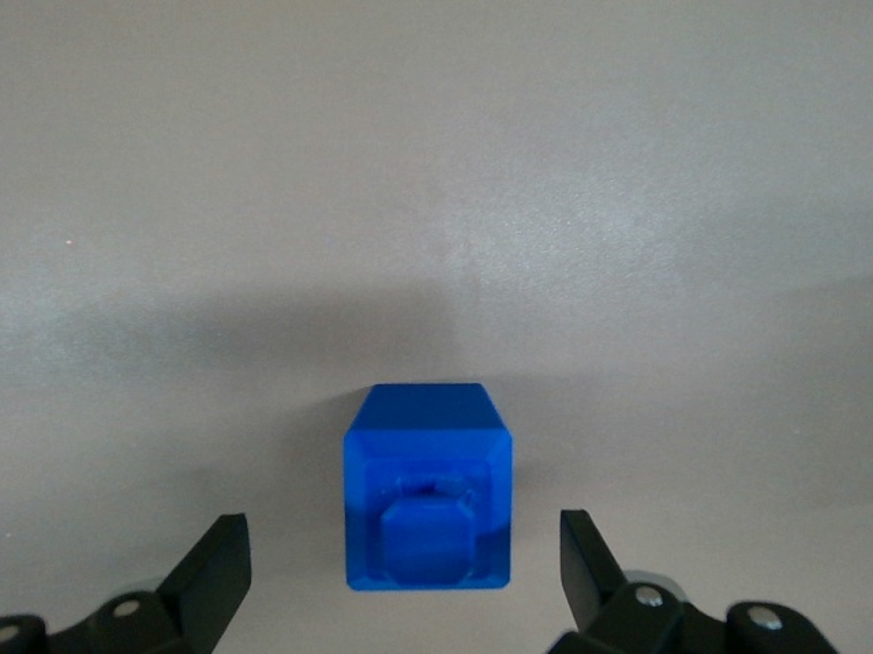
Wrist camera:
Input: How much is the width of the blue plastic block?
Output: roughly 4.5 centimetres
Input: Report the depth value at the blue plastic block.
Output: roughly 14.0 centimetres
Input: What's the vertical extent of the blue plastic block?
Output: roughly 8.3 centimetres
